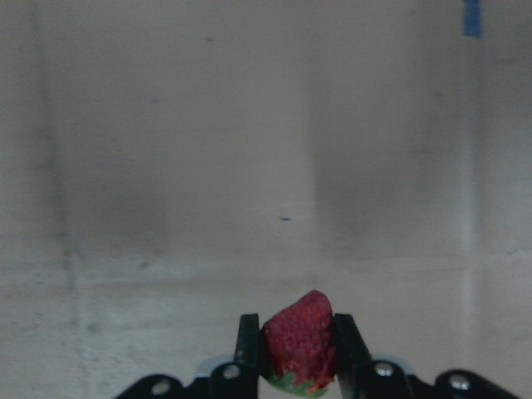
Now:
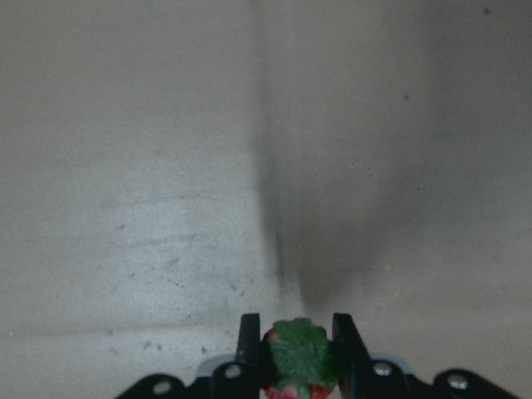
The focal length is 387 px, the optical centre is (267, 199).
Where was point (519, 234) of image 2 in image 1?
[210, 207]
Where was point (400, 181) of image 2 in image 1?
[120, 164]
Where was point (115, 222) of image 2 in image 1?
out of view
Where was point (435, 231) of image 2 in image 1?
[149, 203]
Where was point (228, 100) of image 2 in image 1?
out of view
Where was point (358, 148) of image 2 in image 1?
[87, 138]
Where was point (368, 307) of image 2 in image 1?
[102, 261]
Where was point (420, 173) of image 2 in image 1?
[134, 159]
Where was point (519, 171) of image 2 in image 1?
[207, 160]
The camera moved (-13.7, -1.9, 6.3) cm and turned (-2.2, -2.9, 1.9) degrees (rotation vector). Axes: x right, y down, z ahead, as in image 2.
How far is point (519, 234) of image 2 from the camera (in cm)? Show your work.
Same point in image 1: (210, 207)
Lens distortion: small
With the camera's turn undone = (210, 207) rotated by (2.2, 2.9, -1.9) degrees = (230, 194)
Parallax in x = 230 − 519 = -289 px
Pixels from centre = 230 − 267 = -37 px
Depth = (focal length × move right − pixels from centre × move ahead) / parallax = (387 × (-13.7) − (-37) × 6.3) / (-289) = (-5301.9 − (-233.1)) / (-289) = -5068.8 / (-289) = 17.5 cm
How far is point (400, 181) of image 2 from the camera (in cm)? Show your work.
Same point in image 1: (120, 164)
Lens distortion: small
With the camera's turn undone = (120, 164) rotated by (2.2, 2.9, -1.9) degrees = (140, 154)
Parallax in x = 140 − 400 = -260 px
Pixels from centre = 140 − 267 = -127 px
Depth = (focal length × move right − pixels from centre × move ahead) / parallax = (387 × (-13.7) − (-127) × 6.3) / (-260) = (-5301.9 − (-800.1)) / (-260) = -4501.8 / (-260) = 17.3 cm
